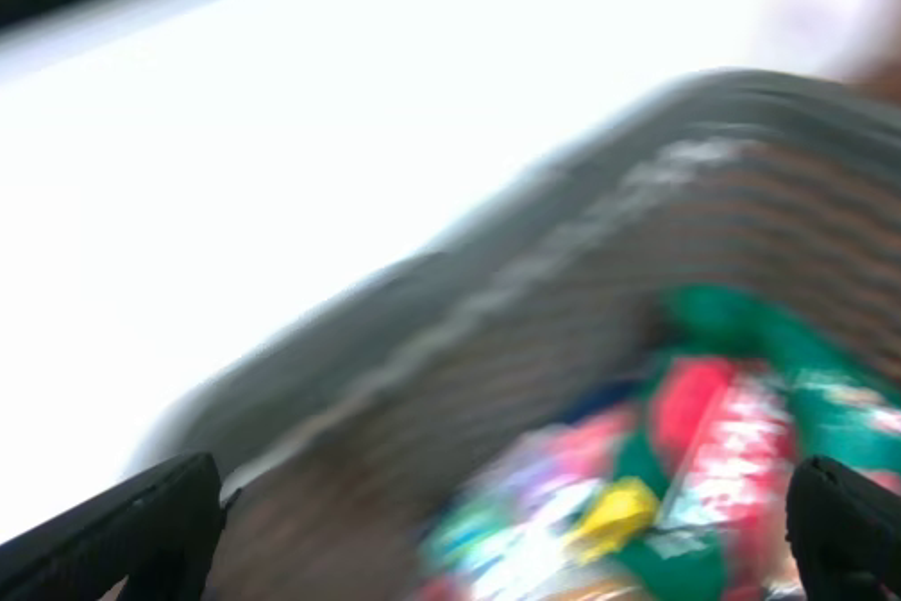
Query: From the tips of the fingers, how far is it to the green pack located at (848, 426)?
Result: roughly 28.1 centimetres
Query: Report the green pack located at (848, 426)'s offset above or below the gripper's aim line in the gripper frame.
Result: down by 13.1 centimetres
